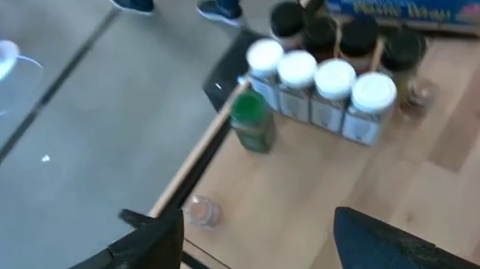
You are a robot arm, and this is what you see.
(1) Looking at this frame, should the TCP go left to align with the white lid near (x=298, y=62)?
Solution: no
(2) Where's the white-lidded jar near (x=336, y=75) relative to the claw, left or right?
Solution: right
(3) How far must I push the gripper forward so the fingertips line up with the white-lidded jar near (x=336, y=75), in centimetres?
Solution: 28.3 centimetres
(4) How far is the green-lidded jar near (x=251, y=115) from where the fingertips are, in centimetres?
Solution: 28.0 centimetres
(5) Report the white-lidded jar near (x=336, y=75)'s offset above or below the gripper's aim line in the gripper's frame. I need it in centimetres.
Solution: 3.0 centimetres up
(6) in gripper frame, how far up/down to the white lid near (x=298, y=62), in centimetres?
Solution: 4.3 centimetres up
